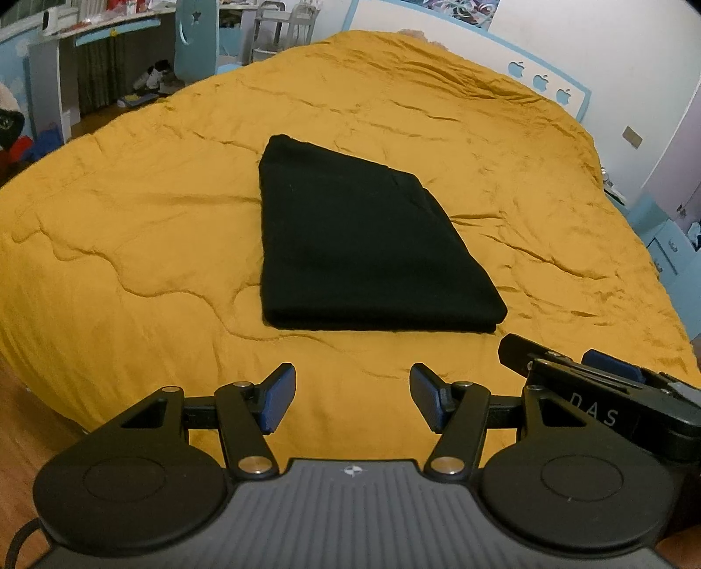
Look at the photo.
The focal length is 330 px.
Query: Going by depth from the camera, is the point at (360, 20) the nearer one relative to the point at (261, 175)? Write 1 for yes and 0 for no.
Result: 0
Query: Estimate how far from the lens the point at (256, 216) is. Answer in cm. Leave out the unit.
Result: 36.0
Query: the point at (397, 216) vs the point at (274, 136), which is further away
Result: point at (274, 136)
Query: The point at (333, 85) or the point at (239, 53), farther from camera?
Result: point at (239, 53)
